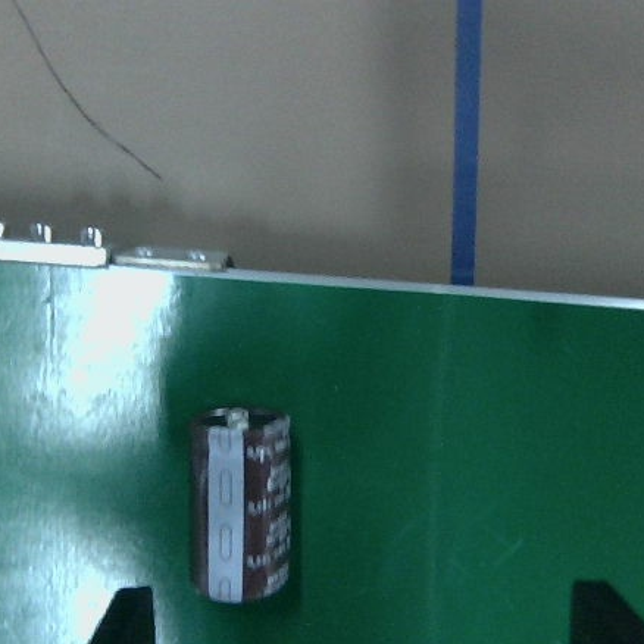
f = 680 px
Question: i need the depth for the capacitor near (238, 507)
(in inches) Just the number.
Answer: 8.0

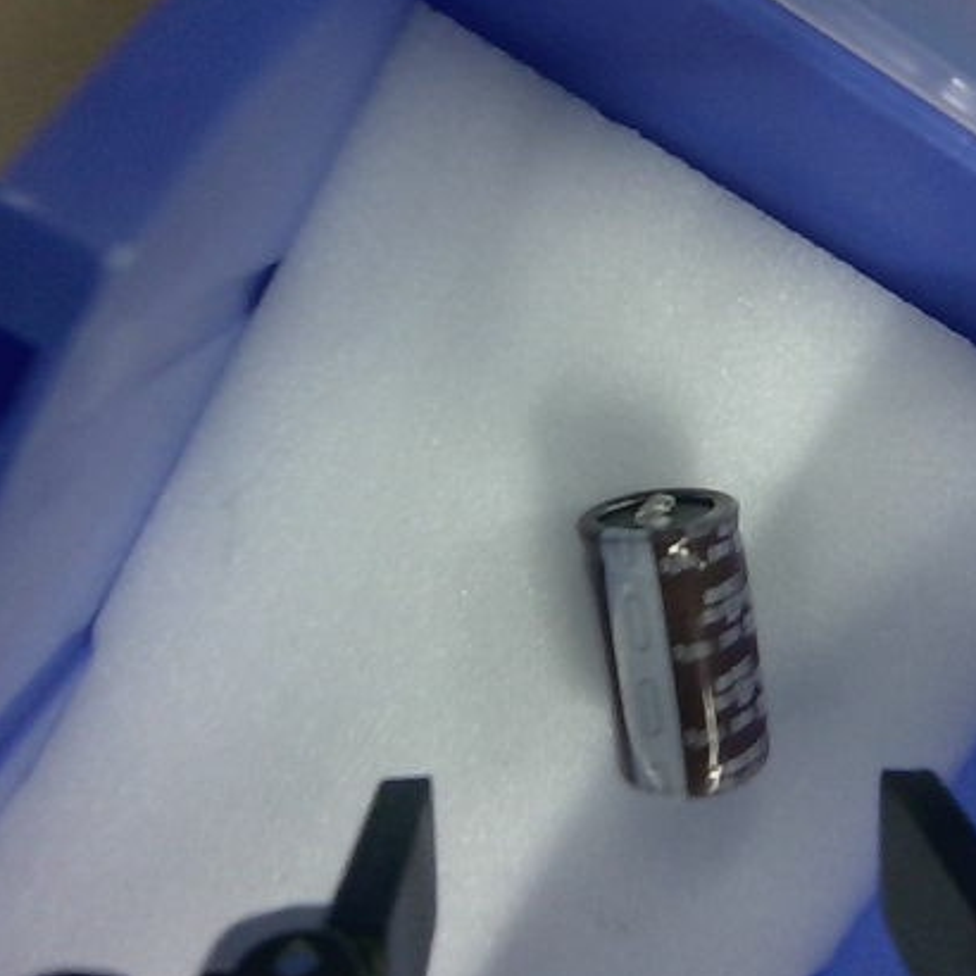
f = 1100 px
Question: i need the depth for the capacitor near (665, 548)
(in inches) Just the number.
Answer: 8.3

